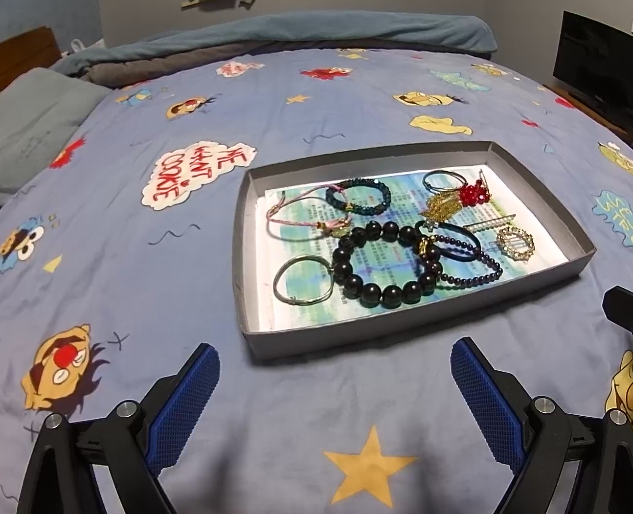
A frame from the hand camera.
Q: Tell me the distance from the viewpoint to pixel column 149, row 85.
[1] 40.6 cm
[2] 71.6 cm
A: 2
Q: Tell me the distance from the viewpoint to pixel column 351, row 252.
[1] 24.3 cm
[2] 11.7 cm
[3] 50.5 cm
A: 1
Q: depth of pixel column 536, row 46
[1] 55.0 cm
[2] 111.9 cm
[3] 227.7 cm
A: 2
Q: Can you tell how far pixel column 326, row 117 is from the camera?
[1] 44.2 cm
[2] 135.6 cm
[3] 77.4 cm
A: 1
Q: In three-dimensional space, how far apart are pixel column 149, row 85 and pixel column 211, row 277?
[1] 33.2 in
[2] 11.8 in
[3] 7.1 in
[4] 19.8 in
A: 1
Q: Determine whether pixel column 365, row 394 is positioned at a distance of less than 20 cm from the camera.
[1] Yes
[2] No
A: 1
